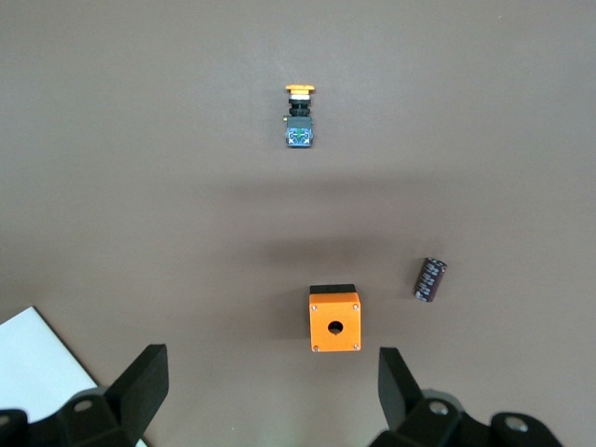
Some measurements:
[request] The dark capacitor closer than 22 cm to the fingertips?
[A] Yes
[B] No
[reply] [B] No
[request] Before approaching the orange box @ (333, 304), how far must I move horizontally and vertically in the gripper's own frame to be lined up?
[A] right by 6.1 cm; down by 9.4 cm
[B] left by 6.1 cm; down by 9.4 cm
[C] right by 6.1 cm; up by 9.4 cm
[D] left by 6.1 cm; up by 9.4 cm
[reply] [A] right by 6.1 cm; down by 9.4 cm
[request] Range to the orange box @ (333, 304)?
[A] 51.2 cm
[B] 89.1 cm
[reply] [A] 51.2 cm
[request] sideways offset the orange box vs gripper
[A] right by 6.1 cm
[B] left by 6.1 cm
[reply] [A] right by 6.1 cm
